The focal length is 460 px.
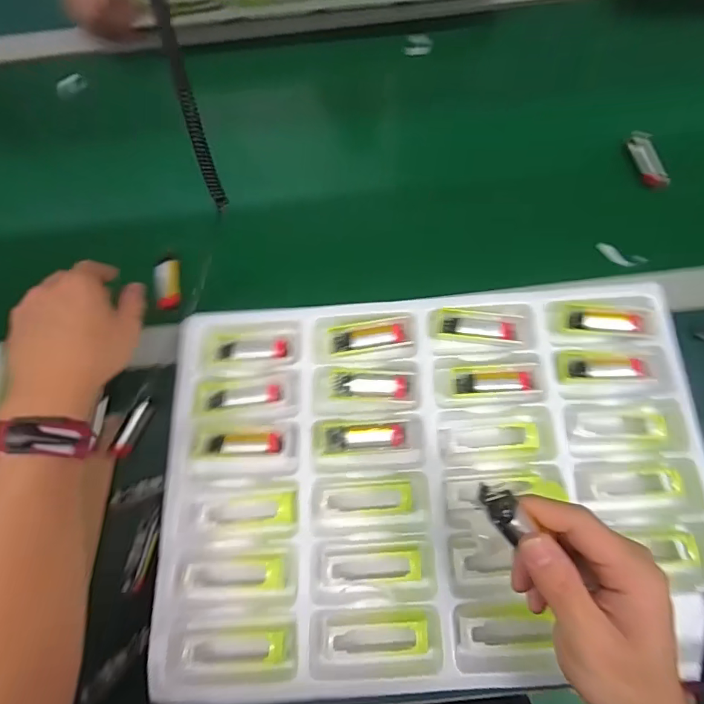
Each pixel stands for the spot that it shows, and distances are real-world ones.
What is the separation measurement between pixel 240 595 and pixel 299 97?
961 mm

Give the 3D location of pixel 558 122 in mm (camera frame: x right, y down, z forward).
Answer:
(399, -442, 833)

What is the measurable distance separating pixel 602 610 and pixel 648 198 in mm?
721

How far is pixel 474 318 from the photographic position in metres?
0.432

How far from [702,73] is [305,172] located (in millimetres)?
782

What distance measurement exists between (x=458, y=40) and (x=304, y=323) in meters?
0.785

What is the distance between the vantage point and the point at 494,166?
954 millimetres

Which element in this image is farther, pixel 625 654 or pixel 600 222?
pixel 600 222

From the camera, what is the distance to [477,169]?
97.8 centimetres

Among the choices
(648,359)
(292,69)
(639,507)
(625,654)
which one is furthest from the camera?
(292,69)

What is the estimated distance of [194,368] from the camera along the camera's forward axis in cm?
44.8

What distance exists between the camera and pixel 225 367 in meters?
0.450

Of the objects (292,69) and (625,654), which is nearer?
(625,654)

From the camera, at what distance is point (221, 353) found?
45.2 centimetres

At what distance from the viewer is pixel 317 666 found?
36.6cm

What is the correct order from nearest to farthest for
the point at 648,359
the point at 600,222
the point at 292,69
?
the point at 648,359 < the point at 600,222 < the point at 292,69

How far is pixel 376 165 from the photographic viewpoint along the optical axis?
108.0 centimetres

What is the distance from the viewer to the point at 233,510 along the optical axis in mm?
417

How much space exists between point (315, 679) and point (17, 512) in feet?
0.780

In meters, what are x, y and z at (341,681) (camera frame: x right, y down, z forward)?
(-0.006, 0.248, 0.362)

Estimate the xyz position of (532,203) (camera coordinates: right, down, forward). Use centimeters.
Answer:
(37.8, -30.9, 91.5)

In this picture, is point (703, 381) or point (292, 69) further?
point (292, 69)

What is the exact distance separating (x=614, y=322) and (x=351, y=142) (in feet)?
2.728
